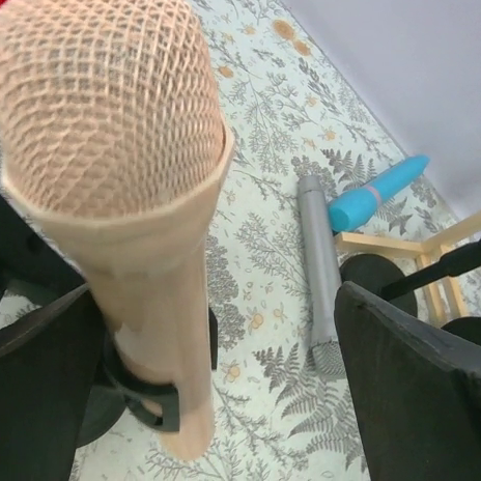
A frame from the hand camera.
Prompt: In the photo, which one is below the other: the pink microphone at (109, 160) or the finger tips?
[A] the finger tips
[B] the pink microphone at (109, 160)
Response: A

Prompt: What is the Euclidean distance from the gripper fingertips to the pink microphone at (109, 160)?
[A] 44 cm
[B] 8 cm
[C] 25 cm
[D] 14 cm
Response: B

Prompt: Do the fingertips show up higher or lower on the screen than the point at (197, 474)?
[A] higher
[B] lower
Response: A

